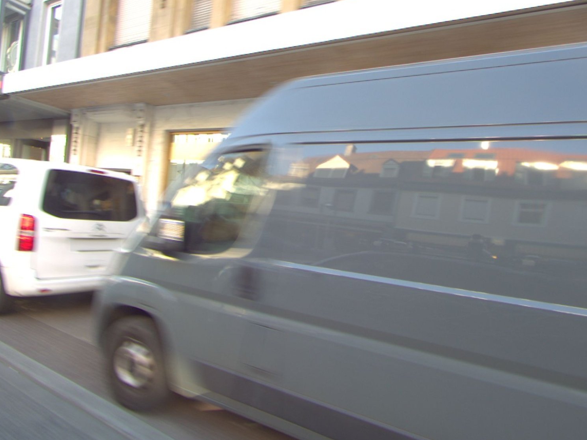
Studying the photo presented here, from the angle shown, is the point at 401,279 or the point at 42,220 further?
the point at 42,220

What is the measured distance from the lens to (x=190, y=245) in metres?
2.66

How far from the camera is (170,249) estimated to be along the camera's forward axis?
8.37 ft

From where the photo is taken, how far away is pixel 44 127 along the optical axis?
11419 millimetres

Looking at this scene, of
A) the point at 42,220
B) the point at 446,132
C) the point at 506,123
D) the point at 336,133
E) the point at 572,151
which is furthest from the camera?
the point at 42,220

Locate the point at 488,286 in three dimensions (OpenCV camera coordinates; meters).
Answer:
(0.86, 0.28, 1.71)

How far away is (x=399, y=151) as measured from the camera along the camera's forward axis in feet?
6.44

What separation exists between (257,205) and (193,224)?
614mm

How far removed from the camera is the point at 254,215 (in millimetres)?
2408

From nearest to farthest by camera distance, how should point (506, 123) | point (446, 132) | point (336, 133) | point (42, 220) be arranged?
point (506, 123) → point (446, 132) → point (336, 133) → point (42, 220)

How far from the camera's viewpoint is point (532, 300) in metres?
1.62

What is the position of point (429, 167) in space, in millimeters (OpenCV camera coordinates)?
(656, -244, 1899)

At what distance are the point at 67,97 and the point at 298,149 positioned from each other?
8.63 m

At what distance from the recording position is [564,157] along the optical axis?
1651 millimetres

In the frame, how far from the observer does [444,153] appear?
188 centimetres

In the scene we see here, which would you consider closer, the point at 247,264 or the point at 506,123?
the point at 506,123

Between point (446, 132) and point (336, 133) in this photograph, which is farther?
point (336, 133)

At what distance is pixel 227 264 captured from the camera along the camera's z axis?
2461 millimetres

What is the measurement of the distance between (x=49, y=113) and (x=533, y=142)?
1149 cm

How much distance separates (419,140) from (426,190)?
0.24 meters

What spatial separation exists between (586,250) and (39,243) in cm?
515

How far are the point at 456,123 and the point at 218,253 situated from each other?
1478mm

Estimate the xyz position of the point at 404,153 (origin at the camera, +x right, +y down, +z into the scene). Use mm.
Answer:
(555, -323, 1966)
